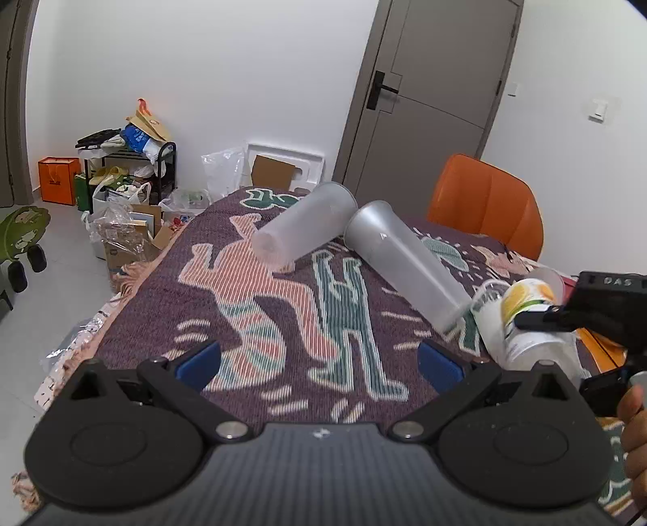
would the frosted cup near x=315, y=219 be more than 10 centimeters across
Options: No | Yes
No

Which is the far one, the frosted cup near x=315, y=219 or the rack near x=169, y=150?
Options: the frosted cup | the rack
the rack

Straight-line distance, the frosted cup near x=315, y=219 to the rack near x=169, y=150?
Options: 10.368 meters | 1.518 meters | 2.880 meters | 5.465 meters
1.518 meters

